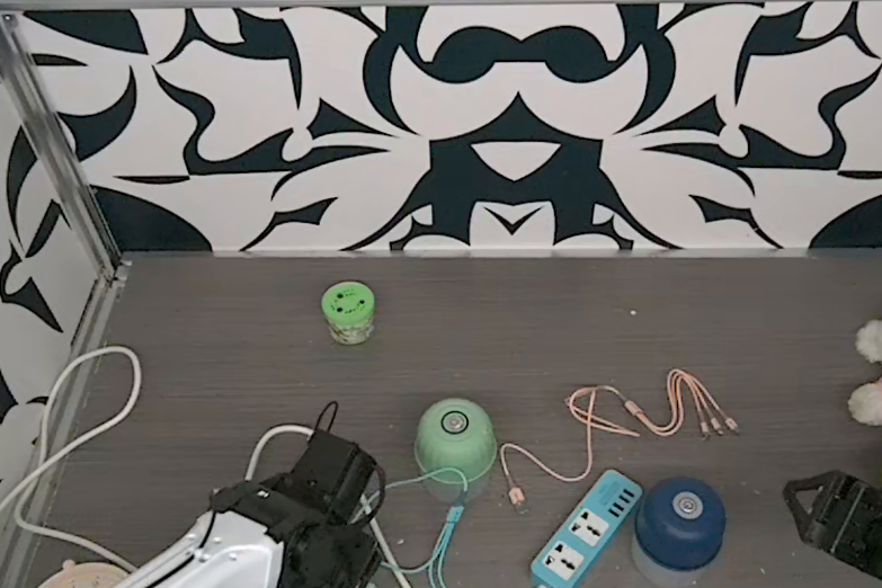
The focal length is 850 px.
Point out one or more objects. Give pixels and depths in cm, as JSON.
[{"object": "green lidded round tin", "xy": [349, 309], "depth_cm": 109.9}]
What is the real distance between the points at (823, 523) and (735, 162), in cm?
60.9
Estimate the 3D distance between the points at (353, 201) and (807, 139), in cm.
61.8
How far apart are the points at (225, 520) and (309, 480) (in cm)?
10.2
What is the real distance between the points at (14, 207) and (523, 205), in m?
0.650
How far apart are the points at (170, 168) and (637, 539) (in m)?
0.768
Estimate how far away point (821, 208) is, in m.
1.214
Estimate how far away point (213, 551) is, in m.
0.570
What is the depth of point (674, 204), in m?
1.199
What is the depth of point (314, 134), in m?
1.114
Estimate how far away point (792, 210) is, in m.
1.217
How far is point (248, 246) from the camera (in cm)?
125.8
